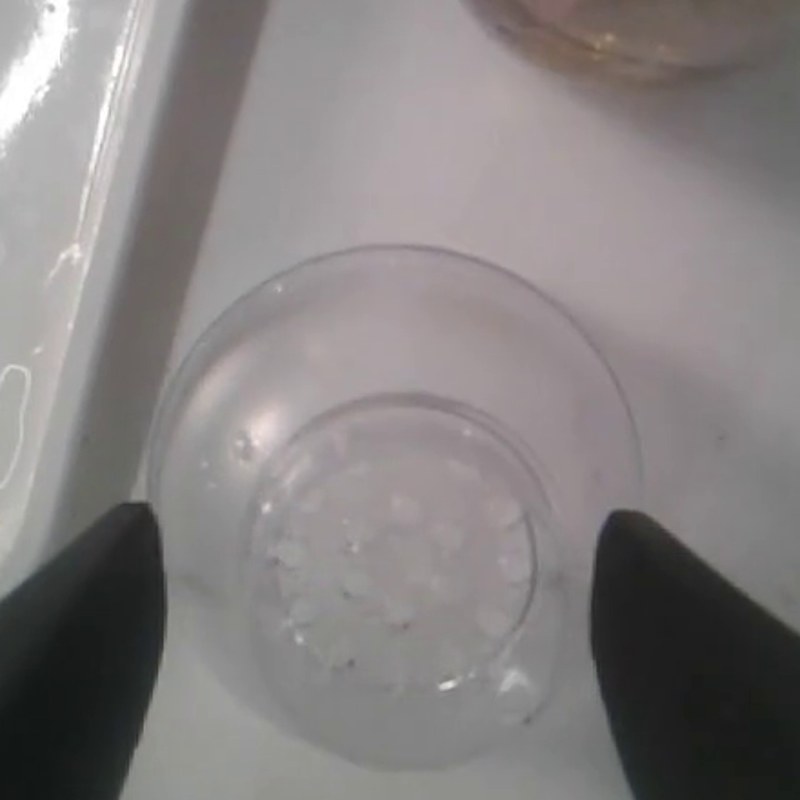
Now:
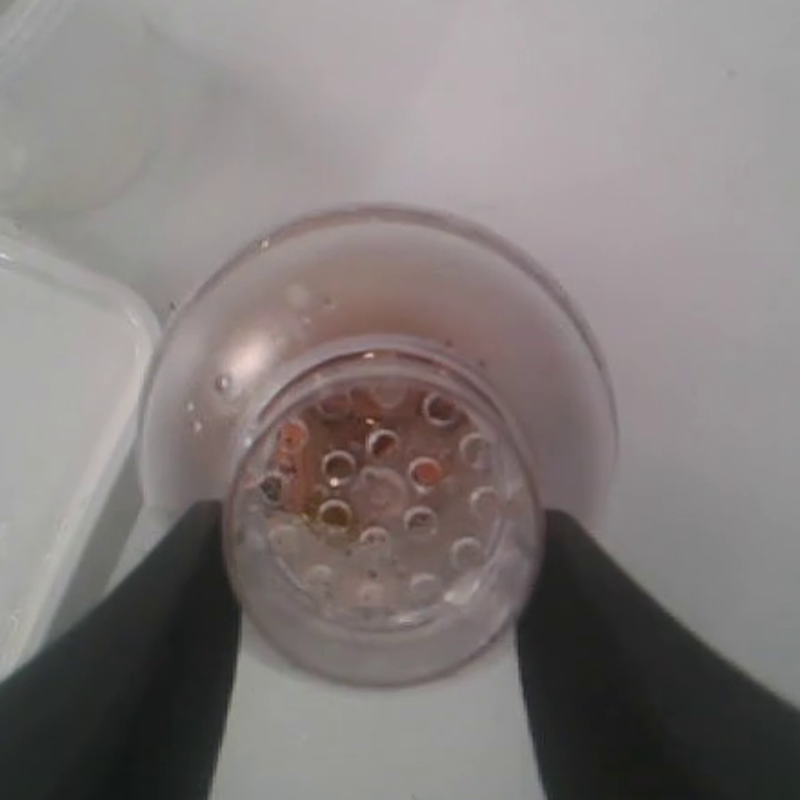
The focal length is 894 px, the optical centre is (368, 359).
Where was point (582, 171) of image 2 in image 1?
out of view
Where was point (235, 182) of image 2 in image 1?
out of view
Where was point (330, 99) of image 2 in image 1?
out of view
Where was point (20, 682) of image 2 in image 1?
on the gripper
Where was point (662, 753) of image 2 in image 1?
on the gripper
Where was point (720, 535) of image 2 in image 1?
out of view
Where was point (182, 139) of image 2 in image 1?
out of view
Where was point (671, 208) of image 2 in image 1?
out of view
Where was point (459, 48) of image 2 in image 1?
out of view
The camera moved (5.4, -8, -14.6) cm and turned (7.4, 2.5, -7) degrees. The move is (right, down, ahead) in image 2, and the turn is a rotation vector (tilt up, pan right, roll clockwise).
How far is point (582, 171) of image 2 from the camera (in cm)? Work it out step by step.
Same point in image 1: out of view, so can't triangulate
Depth by eye: about 33.3 cm
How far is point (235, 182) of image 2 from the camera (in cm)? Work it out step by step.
Same point in image 1: out of view, so can't triangulate
Depth by eye: about 32.7 cm
